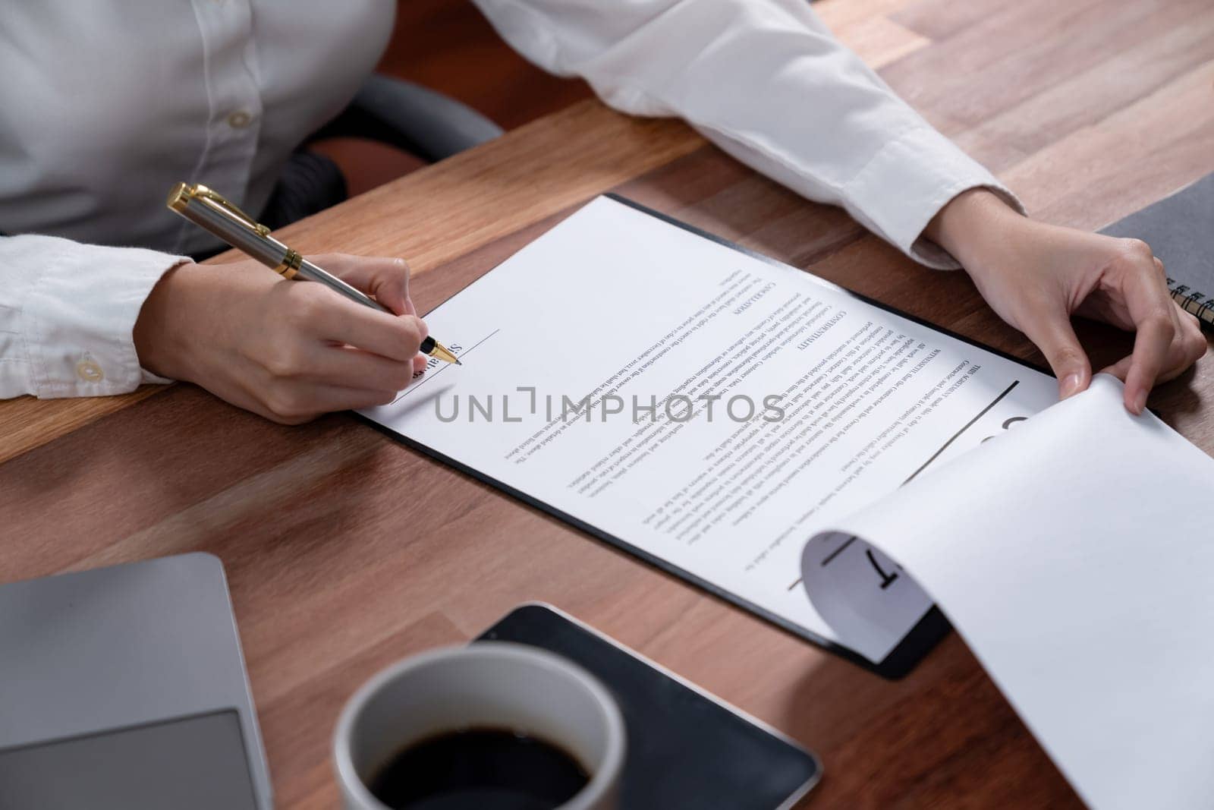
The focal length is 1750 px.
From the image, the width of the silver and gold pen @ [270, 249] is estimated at 0.010 metres.
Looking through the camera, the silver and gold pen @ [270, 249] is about 0.694 metres away.
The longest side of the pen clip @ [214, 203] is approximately 0.039 metres.
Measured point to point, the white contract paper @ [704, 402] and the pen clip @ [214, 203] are 0.208 metres apart.
